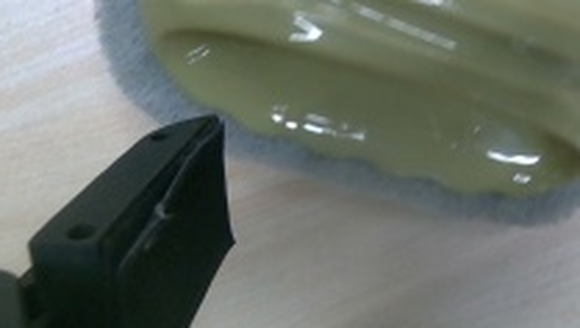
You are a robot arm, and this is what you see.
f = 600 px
I wonder if point (536, 170) is further away from the camera than point (148, 215). yes
Let me know the depth of point (240, 248). 6.9 in
Would you say point (245, 37) or point (301, 184) is farther from the camera? point (301, 184)
Point (167, 226) and point (265, 51): which one is nearer to the camera? point (167, 226)
